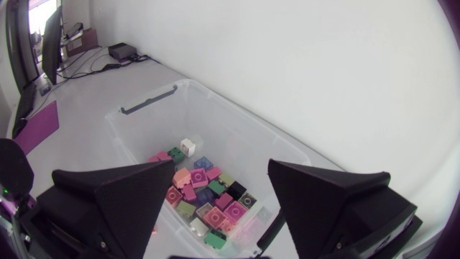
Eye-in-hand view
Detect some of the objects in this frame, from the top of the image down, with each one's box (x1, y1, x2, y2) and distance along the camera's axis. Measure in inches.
- clear plastic bin: [106, 80, 310, 258]; 11.2 in
- green toy block: [167, 147, 185, 164]; 14.4 in
- pink toy block: [156, 151, 172, 160]; 13.6 in
- blue toy block: [193, 157, 213, 171]; 14.2 in
- pink toy block: [206, 167, 221, 181]; 13.1 in
- pink toy block: [190, 168, 208, 188]; 12.3 in
- pink toy block: [172, 168, 190, 188]; 11.1 in
- green toy block: [218, 173, 235, 187]; 12.9 in
- green toy block: [208, 180, 225, 195]; 12.1 in
- pink toy block: [181, 184, 197, 201]; 11.3 in
- pink toy block: [165, 186, 183, 207]; 11.6 in
- pink toy block: [214, 193, 233, 211]; 11.2 in
- pink toy block: [224, 201, 247, 224]; 10.4 in
- green toy block: [176, 201, 196, 218]; 10.5 in
- pink toy block: [203, 207, 227, 229]; 10.0 in
- green toy block: [203, 230, 226, 250]; 8.1 in

